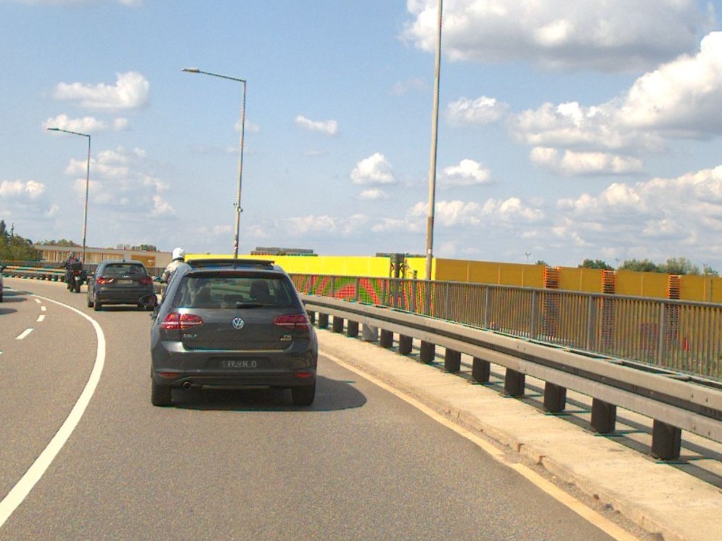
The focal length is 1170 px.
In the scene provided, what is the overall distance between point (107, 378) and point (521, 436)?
6.50m

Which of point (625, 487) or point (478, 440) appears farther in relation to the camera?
point (478, 440)

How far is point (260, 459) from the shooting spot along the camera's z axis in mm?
8908

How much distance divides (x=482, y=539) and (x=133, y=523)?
201 centimetres

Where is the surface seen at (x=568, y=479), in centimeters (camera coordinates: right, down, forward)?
(143, 138, 818)

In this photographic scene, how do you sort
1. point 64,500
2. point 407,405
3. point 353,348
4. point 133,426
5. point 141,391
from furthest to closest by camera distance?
point 353,348 > point 141,391 > point 407,405 > point 133,426 > point 64,500

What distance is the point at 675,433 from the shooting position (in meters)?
8.69

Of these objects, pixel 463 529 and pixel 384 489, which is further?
pixel 384 489

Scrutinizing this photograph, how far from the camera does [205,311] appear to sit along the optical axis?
1119 centimetres

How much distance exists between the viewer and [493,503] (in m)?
7.42

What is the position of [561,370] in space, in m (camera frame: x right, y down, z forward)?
(1.75, 0.84, 10.33)

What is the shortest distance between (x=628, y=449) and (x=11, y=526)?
476 centimetres

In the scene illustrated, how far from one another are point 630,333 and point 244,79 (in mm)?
33417

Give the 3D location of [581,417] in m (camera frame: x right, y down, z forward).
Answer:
(2.04, 1.29, 10.95)

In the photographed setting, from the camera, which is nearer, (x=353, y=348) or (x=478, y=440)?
(x=478, y=440)

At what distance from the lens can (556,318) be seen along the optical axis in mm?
19348

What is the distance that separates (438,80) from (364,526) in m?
21.6

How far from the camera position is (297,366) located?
11.3m

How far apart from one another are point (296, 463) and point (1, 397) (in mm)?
5124

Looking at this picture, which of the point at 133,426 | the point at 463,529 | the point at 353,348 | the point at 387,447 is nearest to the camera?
the point at 463,529

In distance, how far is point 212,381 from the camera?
11.2m

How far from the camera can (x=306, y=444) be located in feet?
31.6

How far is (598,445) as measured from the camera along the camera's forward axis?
9.27m
